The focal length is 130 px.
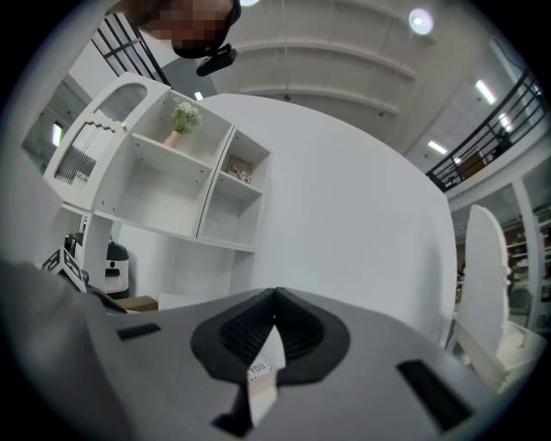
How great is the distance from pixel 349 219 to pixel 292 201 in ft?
1.37

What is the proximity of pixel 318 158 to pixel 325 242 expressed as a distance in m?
0.69

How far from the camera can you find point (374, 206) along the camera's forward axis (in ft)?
2.83

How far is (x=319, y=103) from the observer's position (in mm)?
3378

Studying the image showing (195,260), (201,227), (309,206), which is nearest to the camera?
(201,227)

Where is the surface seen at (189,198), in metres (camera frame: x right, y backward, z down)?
(-0.479, -0.642, -0.126)

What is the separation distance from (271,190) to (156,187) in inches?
27.59

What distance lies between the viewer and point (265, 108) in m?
1.26

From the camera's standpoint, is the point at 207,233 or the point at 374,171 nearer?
the point at 207,233

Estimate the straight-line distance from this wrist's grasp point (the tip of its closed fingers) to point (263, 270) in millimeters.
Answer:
683

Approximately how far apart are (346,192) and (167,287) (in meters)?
1.34

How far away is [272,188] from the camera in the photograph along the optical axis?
0.91 metres

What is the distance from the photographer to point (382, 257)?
2.441 ft

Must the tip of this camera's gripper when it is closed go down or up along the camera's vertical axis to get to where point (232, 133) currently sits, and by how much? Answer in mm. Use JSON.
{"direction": "up", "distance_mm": 520}

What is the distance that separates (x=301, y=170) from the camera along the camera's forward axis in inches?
37.47

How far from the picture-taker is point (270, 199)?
34.65 inches

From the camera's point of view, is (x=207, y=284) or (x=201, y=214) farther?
(x=207, y=284)

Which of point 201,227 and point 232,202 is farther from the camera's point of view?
point 232,202

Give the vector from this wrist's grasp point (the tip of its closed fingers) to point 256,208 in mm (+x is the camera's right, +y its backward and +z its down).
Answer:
(-103, -608, -126)

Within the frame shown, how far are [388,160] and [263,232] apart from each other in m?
1.43

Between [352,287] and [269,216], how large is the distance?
701 millimetres

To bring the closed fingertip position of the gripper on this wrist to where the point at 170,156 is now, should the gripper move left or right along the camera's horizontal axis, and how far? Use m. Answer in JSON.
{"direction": "left", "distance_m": 0.445}

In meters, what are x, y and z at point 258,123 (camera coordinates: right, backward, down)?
(-0.177, -1.146, -1.002)

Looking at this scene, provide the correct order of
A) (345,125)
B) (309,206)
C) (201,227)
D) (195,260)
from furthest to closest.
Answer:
(345,125) → (309,206) → (195,260) → (201,227)

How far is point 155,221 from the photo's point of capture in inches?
20.40

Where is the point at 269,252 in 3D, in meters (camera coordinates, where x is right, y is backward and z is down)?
(-0.037, -0.775, 0.192)

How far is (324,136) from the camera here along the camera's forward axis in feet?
3.58
